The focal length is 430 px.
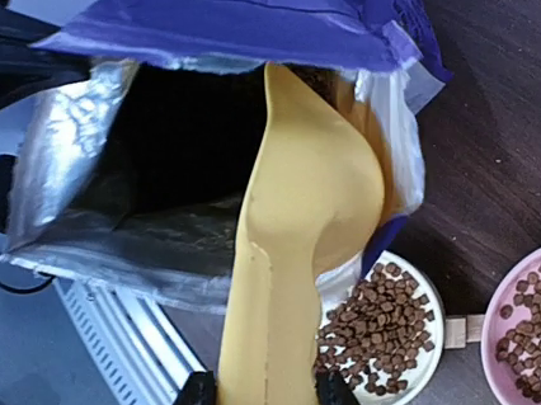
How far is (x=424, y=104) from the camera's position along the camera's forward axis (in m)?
0.337

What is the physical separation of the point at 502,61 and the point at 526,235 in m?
0.147

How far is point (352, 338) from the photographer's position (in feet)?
1.022

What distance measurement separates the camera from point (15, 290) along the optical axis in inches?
22.91

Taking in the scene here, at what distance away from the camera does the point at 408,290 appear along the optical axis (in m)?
0.303

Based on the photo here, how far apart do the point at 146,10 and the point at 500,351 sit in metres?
0.294

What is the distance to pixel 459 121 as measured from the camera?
1.085 ft

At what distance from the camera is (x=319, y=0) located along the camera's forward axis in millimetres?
140

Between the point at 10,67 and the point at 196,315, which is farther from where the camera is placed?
the point at 196,315

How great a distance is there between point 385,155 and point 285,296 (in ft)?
0.214

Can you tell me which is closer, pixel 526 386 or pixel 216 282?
pixel 216 282

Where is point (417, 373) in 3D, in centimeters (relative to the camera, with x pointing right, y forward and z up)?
(10.3, 27.9, -12.3)

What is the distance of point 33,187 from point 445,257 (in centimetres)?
28.7

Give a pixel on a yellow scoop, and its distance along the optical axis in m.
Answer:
(311, 201), 0.124 m

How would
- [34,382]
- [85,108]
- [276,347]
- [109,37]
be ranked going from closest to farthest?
[276,347]
[109,37]
[85,108]
[34,382]

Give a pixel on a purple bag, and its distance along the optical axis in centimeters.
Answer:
[267, 17], 13.1 centimeters

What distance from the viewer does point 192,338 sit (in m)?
0.417

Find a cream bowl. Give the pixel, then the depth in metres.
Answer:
(382, 321), 0.299 metres

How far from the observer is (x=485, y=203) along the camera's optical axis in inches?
12.22

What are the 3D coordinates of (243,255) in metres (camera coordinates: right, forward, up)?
(-0.007, 0.111, -0.014)
